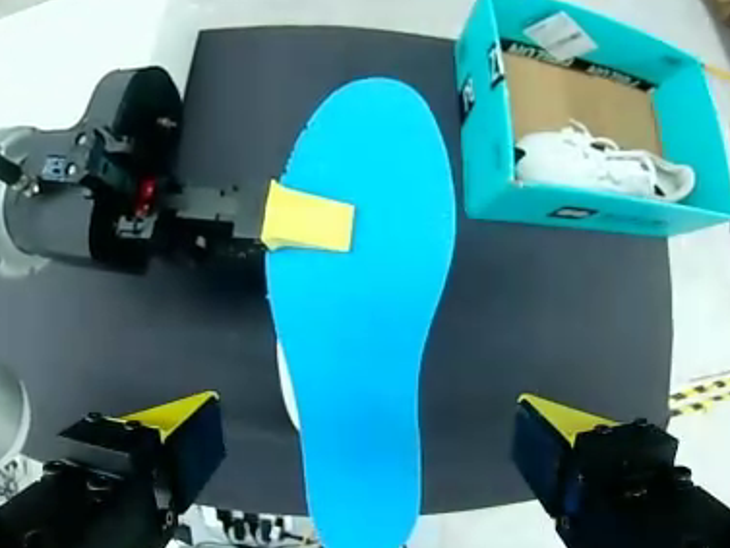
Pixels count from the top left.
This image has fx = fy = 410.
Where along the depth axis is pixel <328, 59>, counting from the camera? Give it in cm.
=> 54.6 cm.
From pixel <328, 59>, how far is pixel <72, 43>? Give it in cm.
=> 37.6 cm.
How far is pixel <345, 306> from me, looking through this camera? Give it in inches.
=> 7.3 in.
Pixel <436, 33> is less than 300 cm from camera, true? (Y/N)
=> Y.
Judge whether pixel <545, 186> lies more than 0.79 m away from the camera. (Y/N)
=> N.
